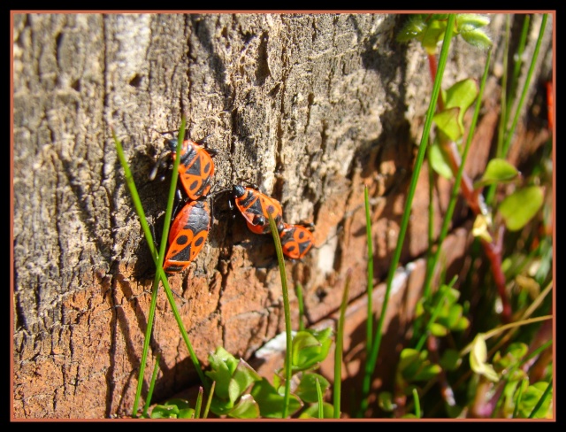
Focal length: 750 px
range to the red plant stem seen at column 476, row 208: 102 millimetres
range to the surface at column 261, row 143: 81 millimetres
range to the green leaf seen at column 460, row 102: 92 millimetres
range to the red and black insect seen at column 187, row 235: 79 millimetres
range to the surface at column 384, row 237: 102 millimetres
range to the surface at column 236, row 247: 86 millimetres
